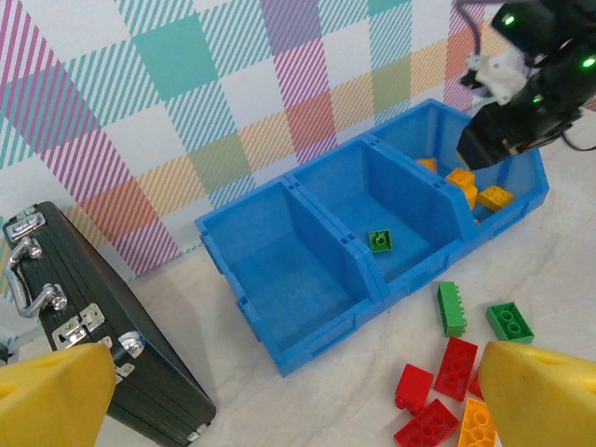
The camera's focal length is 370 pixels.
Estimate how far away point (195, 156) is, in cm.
58.0
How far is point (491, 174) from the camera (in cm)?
58.7
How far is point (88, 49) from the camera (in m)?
0.433
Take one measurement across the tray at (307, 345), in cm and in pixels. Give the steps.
Physical span ≈ 24.8 cm
Edges: (339, 148), (422, 286)
Span in pixels = √((422 - 339)² + (286 - 148)²) = 161 px
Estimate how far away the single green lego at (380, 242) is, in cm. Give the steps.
Physical span ≈ 3.5 cm
Edges: (378, 230), (382, 252)
Span in pixels = √((382 - 378)² + (252 - 230)²) = 22 px
Distance = focal length · physical span / span in pixels = 370 · 3.5 / 22 = 58.9 cm
